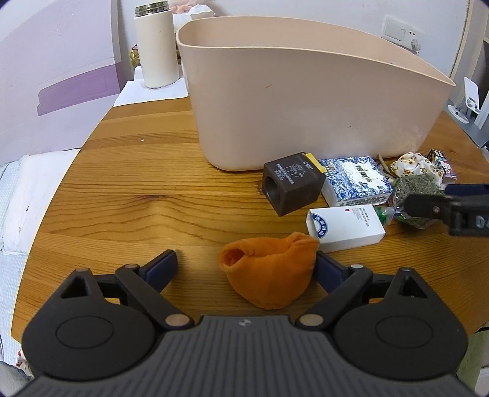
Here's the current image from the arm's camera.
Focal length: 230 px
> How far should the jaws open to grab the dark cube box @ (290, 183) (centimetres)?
approximately 5.5 centimetres
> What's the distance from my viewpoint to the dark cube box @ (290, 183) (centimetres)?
approximately 16.3 centimetres
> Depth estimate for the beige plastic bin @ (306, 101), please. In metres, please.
approximately 0.144 metres
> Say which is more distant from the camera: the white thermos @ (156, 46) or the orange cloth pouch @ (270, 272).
the white thermos
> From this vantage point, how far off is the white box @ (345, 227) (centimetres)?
approximately 15.9 centimetres
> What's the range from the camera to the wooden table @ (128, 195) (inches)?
approximately 7.6 inches
